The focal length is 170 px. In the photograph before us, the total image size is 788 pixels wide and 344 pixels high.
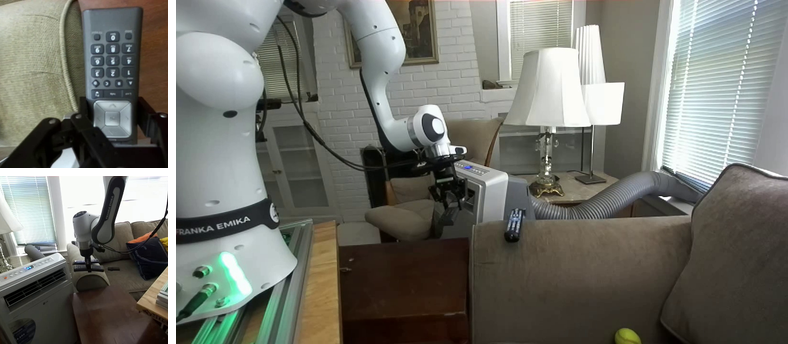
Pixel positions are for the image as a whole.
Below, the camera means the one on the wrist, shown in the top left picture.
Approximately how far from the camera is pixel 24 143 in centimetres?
9.4

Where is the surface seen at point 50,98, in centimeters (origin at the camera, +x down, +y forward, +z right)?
(2.1, 25.6, -5.0)

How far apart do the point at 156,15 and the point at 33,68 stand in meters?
0.23

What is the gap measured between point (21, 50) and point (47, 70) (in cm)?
5.2

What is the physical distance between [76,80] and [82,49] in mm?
78

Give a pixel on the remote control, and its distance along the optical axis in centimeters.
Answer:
(113, 56), 14.5 centimeters

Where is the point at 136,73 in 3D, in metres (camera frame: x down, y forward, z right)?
(-0.009, 0.147, 0.044)

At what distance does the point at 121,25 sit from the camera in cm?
14.2

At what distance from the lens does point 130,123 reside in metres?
0.15

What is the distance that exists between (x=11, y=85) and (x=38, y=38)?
0.08m

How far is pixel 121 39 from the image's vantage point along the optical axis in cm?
14.3

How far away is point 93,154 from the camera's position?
0.272 ft

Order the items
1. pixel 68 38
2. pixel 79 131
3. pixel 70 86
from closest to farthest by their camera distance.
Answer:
pixel 79 131 < pixel 70 86 < pixel 68 38

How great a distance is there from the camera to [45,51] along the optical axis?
254 millimetres

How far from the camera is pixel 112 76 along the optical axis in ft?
0.48

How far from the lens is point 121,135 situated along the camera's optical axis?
154mm

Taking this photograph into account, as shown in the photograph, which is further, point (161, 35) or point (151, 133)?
point (161, 35)

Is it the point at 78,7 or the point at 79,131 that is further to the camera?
the point at 78,7
